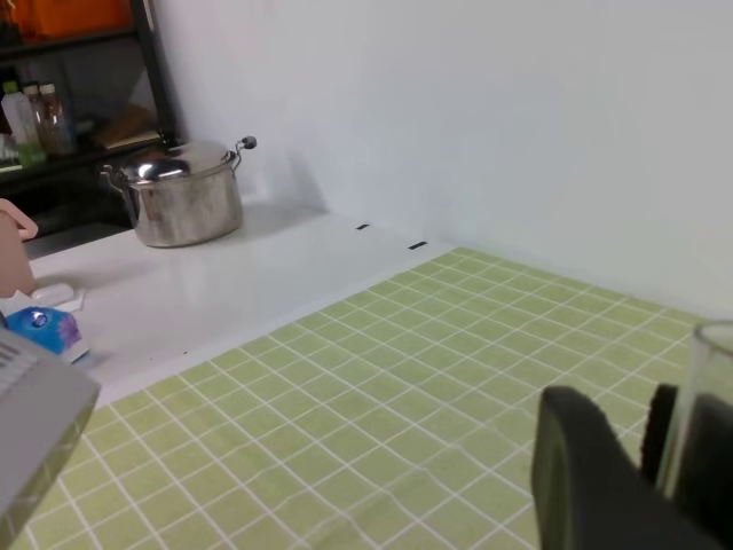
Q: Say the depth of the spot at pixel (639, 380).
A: about 64.9 cm
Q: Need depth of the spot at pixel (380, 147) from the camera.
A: about 105.9 cm
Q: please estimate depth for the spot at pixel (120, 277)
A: about 105.4 cm
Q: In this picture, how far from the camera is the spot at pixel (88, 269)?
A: about 110.3 cm
